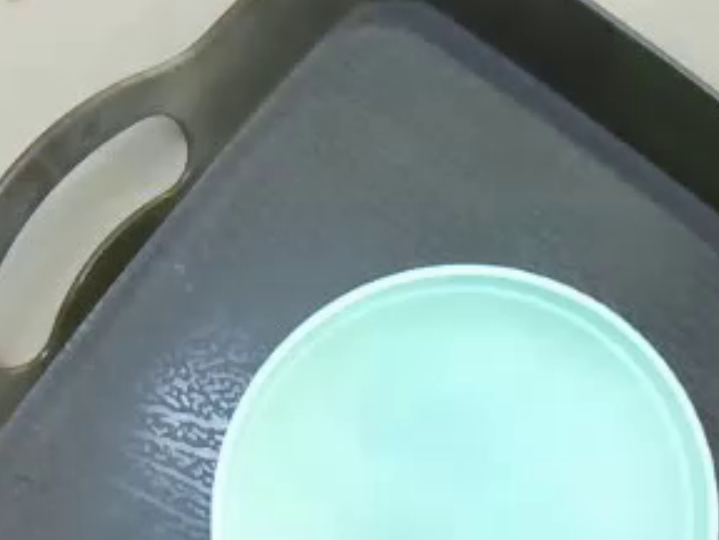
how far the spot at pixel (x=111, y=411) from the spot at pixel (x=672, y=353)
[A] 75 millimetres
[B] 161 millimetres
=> [B]
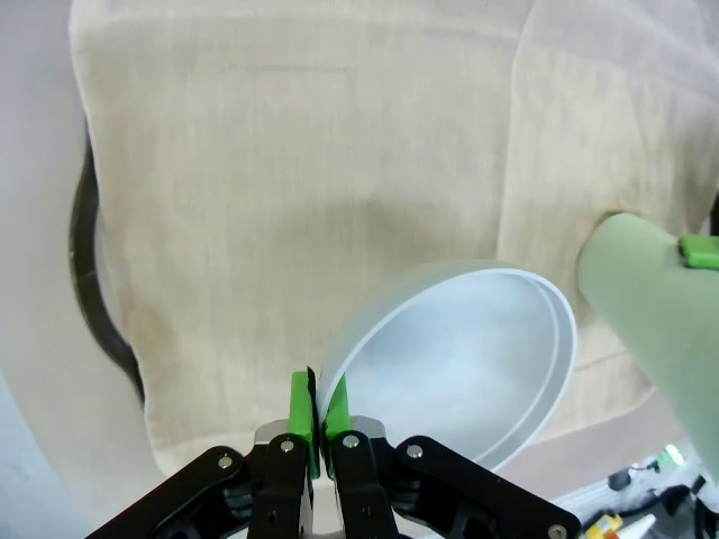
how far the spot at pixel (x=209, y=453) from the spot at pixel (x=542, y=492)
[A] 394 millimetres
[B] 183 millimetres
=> [A]
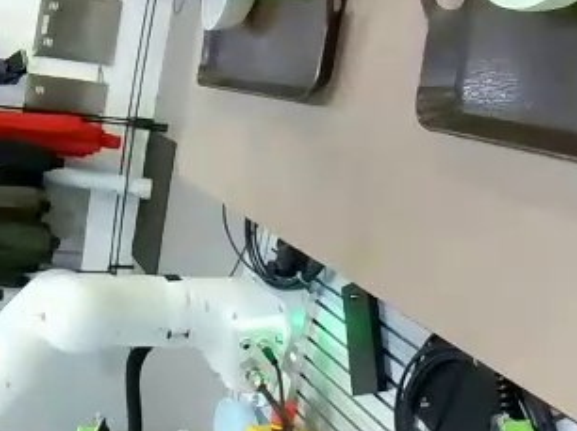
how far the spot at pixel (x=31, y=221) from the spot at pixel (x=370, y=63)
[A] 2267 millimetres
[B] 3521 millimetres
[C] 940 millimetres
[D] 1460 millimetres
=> [B]
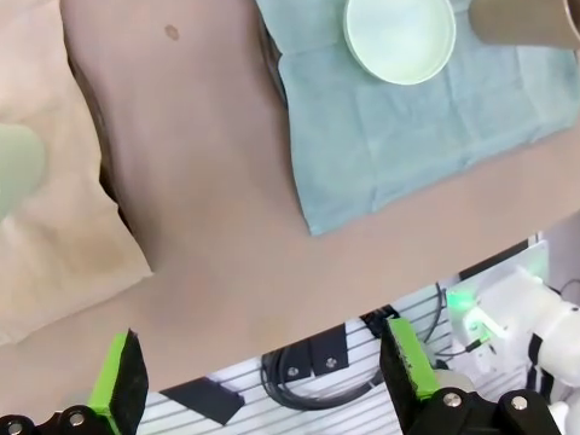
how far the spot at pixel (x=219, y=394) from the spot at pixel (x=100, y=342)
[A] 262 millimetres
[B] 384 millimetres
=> [A]
